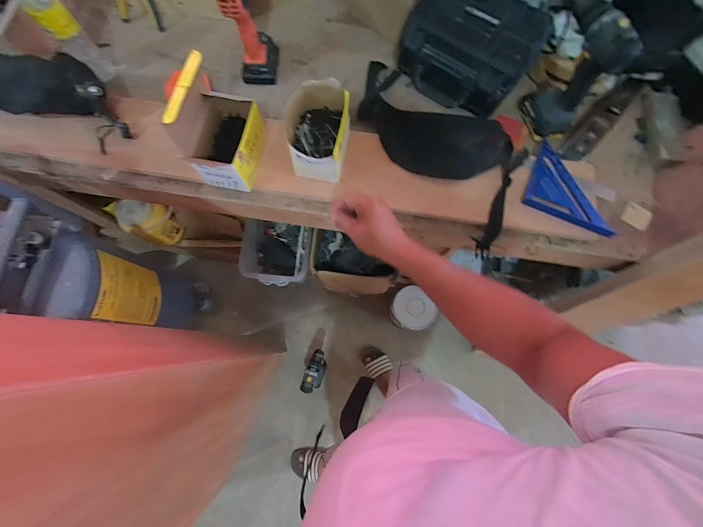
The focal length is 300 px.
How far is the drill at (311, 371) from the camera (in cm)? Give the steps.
Edge pixels: (321, 349), (307, 393)
Real size: about 19.4 cm
Size in the image = sqrt((321 - 307)^2 + (393 - 349)^2) = 46 px
Depth = focal length * real size / size in the image = 300 * 19.4 / 46 = 126.5 cm
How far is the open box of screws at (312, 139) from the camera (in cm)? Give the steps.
Edge pixels: (330, 78), (313, 179)
Real size: about 20.6 cm
Size in the image = sqrt((330 - 313)^2 + (179 - 78)^2) = 102 px
Depth = focal length * real size / size in the image = 300 * 20.6 / 102 = 60.6 cm
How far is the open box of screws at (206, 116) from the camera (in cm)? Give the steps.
Edge pixels: (192, 50), (250, 191)
Real size: about 28.2 cm
Size in the image = sqrt((250 - 192)^2 + (191 - 50)^2) = 152 px
Depth = focal length * real size / size in the image = 300 * 28.2 / 152 = 55.7 cm
